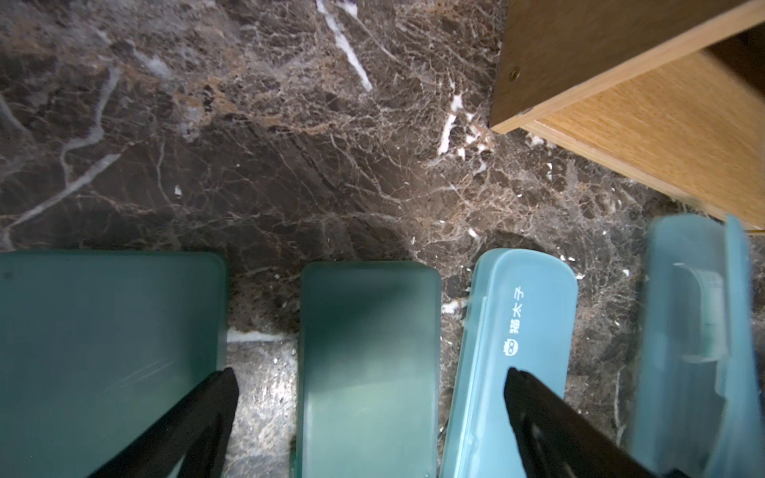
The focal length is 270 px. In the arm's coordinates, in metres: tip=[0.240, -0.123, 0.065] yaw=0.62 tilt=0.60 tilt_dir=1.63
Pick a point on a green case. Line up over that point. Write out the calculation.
Green case: at (370, 306)
Spot straight below the gripper: (356, 353)
Error right in the image ≈ 0.007 m
Error up in the image ≈ 0.020 m
Image right, in the arm's axes = (cos(yaw), sin(yaw)) = (cos(0.62), sin(0.62)) = (0.814, 0.581)
Image up, in the arm's axes = (-sin(yaw), cos(yaw)) = (-0.581, 0.814)
Move = error right × image right + error up × image up = 0.007 × (0.814, 0.581) + 0.020 × (-0.581, 0.814) = (-0.006, 0.020) m
Goal = tip + move = (0.240, -0.123) + (-0.006, 0.020) = (0.234, -0.103) m
Distance to move = √((-0.006)² + 0.020²) = 0.021 m
Lined up before the move (within 0.02 m)? 0.021 ≥ 0.02, so no
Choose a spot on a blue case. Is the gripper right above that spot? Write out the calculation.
Blue case: at (524, 287)
Spot straight below the gripper: (356, 353)
Error right in the image ≈ 0.106 m
Error up in the image ≈ 0.021 m
Image right, in the arm's axes = (cos(yaw), sin(yaw)) = (cos(0.62), sin(0.62)) = (0.814, 0.581)
Image up, in the arm's axes = (-sin(yaw), cos(yaw)) = (-0.581, 0.814)
Move = error right × image right + error up × image up = 0.106 × (0.814, 0.581) + 0.021 × (-0.581, 0.814) = (0.074, 0.079) m
Goal = tip + move = (0.240, -0.123) + (0.074, 0.079) = (0.314, -0.044) m
Distance to move = √(0.074² + 0.079²) = 0.108 m
Lined up (within 0.02 m)? 0.108 ≥ 0.02, so no
